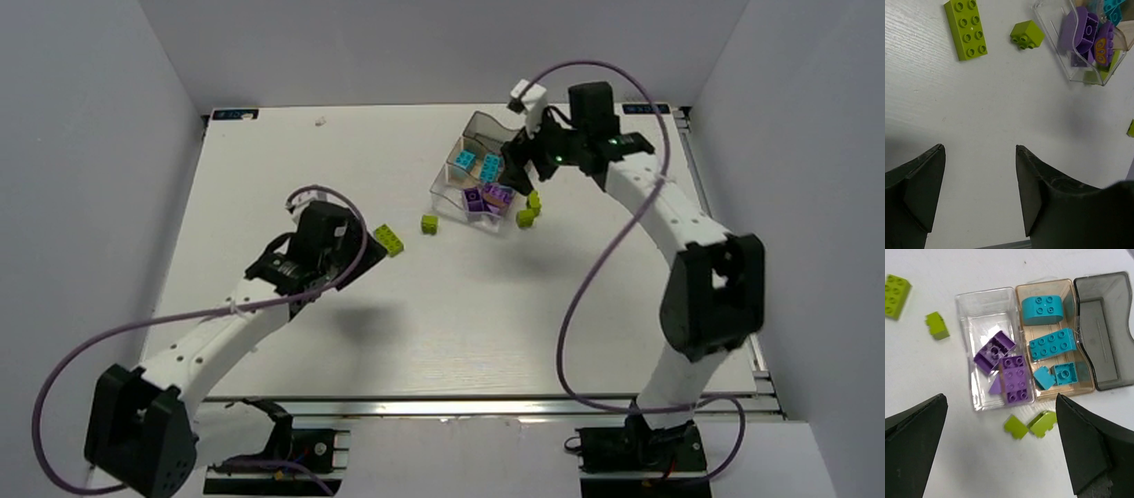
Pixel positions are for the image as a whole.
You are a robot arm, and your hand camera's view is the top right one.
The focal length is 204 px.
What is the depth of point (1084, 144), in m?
0.454
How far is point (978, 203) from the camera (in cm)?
32.5
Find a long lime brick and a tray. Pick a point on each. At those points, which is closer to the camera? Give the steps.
Long lime brick: pixel (964, 28), depth: about 22.6 cm
Tray: pixel (1055, 39), depth: about 33.0 cm
Depths: 22.6 < 33.0
Closer to the camera: long lime brick
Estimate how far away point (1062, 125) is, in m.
0.394
